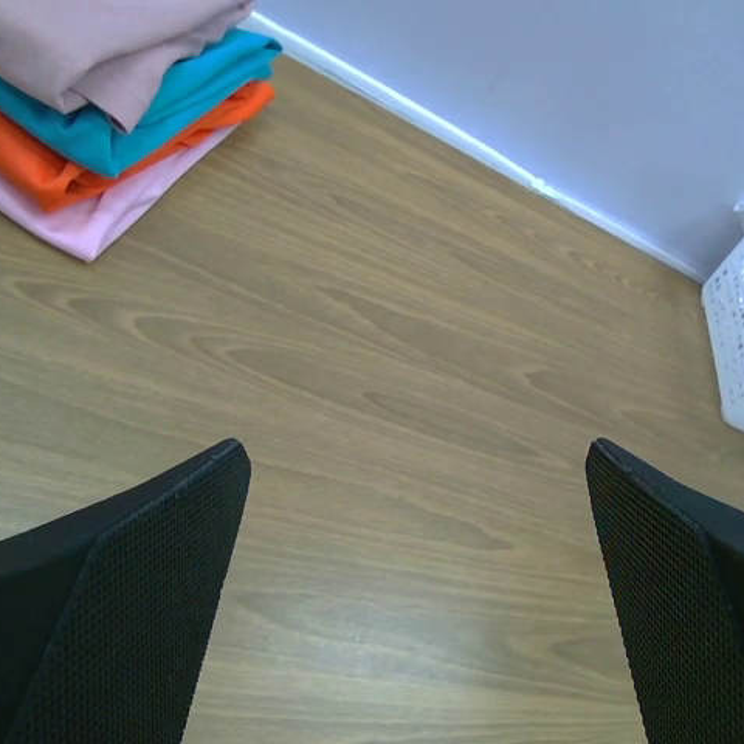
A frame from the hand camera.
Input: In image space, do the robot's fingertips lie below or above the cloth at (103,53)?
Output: below
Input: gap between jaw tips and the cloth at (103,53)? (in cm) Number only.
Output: 28.9
